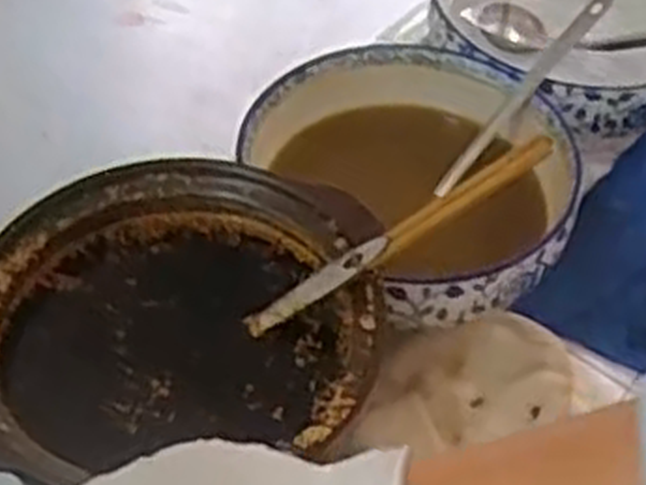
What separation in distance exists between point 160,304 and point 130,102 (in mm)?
1507

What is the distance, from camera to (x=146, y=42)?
7.105 ft

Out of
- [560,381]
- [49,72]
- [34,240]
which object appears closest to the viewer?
[34,240]

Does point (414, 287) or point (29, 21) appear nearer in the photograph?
point (414, 287)

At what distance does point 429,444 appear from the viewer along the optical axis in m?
0.742

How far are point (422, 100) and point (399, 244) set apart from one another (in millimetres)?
244

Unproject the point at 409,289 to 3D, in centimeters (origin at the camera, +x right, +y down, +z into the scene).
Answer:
(5.3, 2.8, 69.8)

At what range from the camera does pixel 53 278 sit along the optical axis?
65.7cm

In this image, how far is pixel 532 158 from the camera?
1.938 ft

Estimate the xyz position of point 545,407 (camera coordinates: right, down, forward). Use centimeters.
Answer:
(14.7, 10.8, 75.9)

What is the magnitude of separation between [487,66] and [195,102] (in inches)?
52.34

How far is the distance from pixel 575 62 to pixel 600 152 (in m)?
0.078

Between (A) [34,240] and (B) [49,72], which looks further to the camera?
(B) [49,72]

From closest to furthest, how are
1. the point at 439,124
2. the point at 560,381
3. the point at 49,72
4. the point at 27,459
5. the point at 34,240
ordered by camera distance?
the point at 27,459 < the point at 34,240 < the point at 560,381 < the point at 439,124 < the point at 49,72

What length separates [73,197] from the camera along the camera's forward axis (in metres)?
0.682

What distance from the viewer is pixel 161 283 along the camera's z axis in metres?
0.668

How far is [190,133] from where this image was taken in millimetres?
2101

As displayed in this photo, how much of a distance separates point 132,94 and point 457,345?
145.2cm

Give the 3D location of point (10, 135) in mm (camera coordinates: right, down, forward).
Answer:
(-594, -203, 2142)

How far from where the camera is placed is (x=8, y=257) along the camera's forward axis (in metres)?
0.636

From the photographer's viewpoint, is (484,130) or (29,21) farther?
(29,21)

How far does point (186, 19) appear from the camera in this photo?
222.8cm

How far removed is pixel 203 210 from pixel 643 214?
1.333 ft
